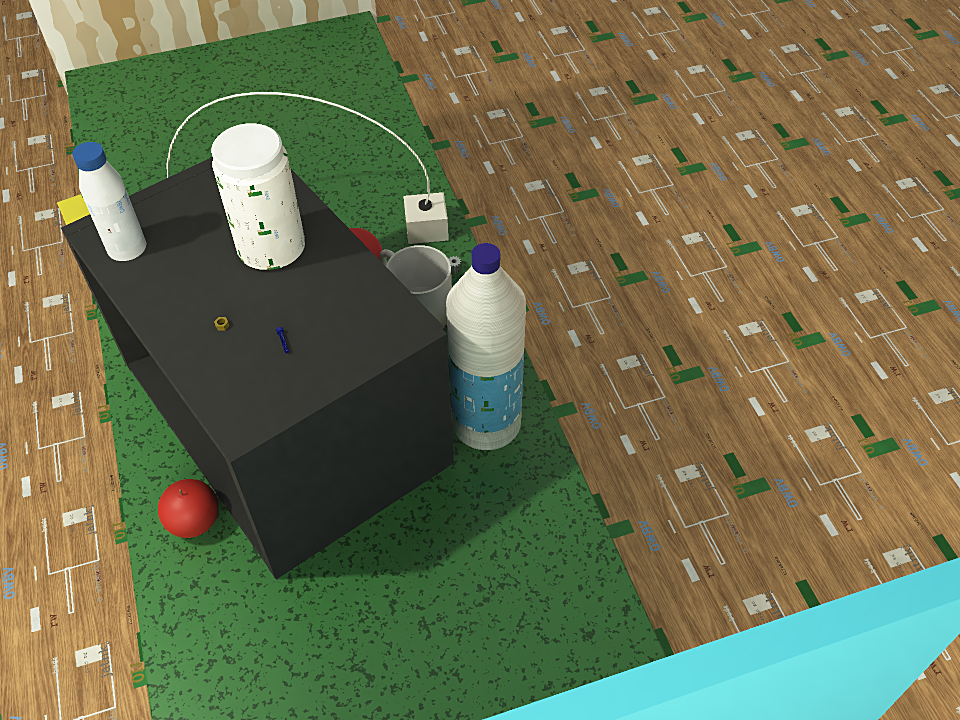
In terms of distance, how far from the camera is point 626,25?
3.25 meters

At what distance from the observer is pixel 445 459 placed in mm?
1235

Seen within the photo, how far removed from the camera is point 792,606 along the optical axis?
6.713ft

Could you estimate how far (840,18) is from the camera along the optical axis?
3.26m

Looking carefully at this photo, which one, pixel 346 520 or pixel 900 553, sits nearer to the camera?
pixel 346 520

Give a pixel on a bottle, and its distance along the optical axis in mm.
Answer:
(108,203), 1052 mm

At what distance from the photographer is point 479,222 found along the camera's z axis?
2.72 metres

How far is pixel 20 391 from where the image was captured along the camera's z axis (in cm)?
238.8

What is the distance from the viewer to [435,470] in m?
1.24

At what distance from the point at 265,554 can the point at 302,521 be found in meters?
0.06

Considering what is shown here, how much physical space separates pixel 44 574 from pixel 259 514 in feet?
4.21

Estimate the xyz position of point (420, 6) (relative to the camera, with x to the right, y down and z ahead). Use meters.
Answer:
(-0.196, -1.163, 3.323)

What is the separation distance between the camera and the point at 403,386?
41.93 inches

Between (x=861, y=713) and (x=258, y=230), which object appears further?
(x=258, y=230)

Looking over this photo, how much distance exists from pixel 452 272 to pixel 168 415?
0.44 metres

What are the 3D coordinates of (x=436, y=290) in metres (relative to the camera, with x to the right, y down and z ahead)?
(-0.057, -0.091, 1.320)

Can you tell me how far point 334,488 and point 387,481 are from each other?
8.4 centimetres

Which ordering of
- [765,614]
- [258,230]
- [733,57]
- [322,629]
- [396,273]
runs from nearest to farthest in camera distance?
[258,230]
[322,629]
[396,273]
[765,614]
[733,57]
